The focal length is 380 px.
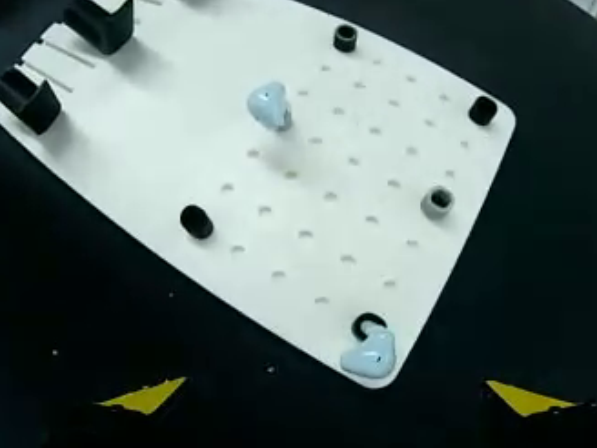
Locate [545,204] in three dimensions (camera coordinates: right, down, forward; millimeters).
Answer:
(127, -11, 169)

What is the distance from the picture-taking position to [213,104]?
18.0 cm

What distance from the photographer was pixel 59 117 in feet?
0.600

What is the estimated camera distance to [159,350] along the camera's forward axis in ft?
0.496

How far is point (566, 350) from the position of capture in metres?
0.145

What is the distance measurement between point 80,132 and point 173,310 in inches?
4.31

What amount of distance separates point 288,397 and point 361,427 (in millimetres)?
32

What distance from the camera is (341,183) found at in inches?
6.51

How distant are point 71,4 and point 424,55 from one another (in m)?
0.217

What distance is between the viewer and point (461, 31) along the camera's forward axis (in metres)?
0.208

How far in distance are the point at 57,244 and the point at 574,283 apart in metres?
0.262

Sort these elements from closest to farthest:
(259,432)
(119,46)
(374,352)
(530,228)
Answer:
(374,352), (259,432), (530,228), (119,46)

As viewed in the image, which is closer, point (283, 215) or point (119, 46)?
point (283, 215)

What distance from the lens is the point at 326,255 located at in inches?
6.12

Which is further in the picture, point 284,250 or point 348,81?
point 348,81

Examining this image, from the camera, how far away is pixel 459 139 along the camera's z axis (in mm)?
173

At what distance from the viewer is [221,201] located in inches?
6.46

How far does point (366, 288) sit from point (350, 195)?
40mm

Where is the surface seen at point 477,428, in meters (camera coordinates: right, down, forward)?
(0.077, 0.089, 0.137)

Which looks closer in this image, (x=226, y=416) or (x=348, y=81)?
(x=226, y=416)

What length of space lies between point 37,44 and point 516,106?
1.043ft

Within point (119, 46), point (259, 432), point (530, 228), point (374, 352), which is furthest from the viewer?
point (119, 46)

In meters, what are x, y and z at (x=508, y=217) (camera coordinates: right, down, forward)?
(0.102, -0.004, 0.167)
